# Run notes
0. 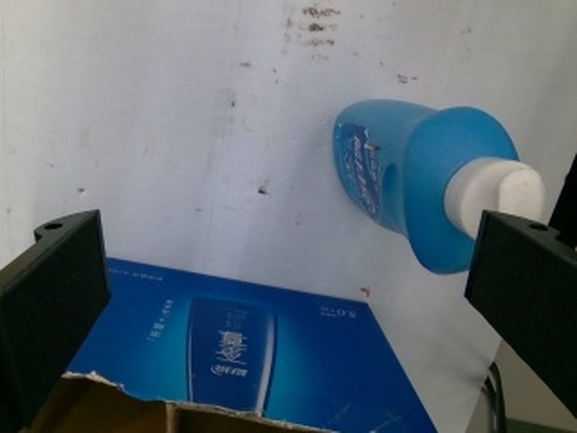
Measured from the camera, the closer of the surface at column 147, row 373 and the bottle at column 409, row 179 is the bottle at column 409, row 179.
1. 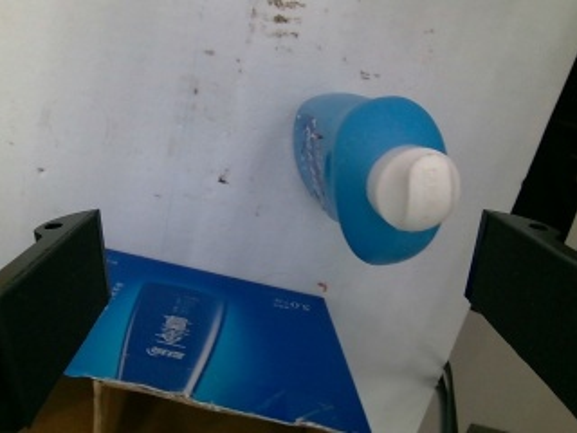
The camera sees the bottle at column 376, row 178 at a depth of 15.8 cm.
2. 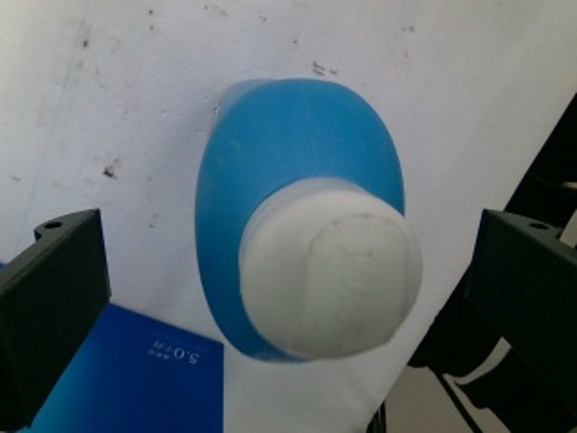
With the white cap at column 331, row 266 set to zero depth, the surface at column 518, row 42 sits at 19.6 cm.
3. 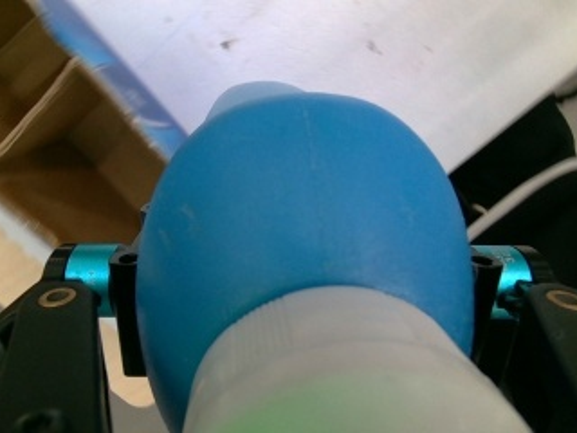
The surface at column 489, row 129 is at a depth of 44.2 cm.
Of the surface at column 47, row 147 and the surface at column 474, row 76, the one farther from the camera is the surface at column 474, row 76.
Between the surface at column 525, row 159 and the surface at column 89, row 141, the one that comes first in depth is the surface at column 89, row 141.
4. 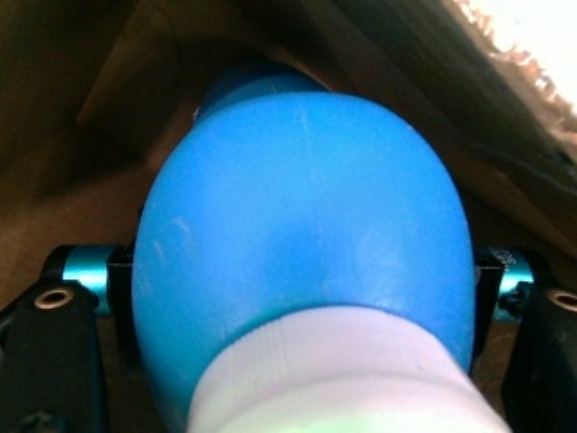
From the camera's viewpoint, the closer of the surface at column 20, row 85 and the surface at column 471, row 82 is the surface at column 471, row 82.
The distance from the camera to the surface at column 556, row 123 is 5.4 cm.
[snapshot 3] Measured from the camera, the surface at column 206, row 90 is 38.2 cm away.
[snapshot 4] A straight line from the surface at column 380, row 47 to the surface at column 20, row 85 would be 9.0 cm long.
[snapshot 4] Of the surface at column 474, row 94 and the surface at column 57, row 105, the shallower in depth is the surface at column 474, row 94.
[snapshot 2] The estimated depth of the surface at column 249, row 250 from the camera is 7.0 cm.
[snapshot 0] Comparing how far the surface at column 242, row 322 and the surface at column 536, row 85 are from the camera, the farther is the surface at column 536, row 85.
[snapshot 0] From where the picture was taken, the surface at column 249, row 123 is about 32.2 cm away.
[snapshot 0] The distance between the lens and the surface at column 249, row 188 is 33.6 cm.
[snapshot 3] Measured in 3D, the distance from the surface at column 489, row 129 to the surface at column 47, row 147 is 44.3 cm.
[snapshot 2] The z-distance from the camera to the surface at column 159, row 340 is 24.9 cm.
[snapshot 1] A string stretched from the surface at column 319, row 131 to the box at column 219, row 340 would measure 14.9 cm.
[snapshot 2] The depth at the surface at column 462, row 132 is 26.8 cm.
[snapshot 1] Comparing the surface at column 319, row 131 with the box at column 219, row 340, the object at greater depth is the box at column 219, row 340.
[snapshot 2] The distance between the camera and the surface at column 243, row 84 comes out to 23.3 cm.
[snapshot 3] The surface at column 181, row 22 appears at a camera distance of 36.1 cm.
